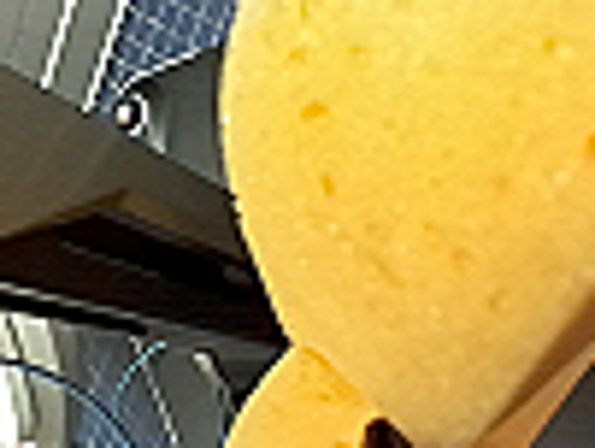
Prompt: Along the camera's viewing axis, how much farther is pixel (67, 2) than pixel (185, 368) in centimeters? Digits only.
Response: 42.6

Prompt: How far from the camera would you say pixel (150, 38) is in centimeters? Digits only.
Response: 100.7

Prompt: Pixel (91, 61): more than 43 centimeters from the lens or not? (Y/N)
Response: Y

